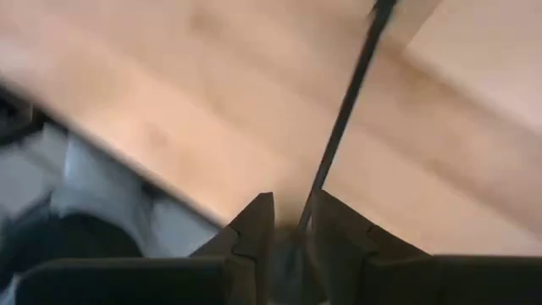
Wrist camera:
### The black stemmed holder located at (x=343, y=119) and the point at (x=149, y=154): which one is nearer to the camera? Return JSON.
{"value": "black stemmed holder located at (x=343, y=119)"}

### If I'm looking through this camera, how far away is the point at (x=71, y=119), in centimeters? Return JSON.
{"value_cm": 27.3}

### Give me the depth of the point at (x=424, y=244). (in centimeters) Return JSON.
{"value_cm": 18.2}

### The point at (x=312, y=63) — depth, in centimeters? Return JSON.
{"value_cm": 15.2}

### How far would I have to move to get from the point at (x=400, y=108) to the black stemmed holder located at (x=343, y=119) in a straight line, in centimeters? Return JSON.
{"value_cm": 3.1}

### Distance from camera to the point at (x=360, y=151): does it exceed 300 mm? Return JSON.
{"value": false}

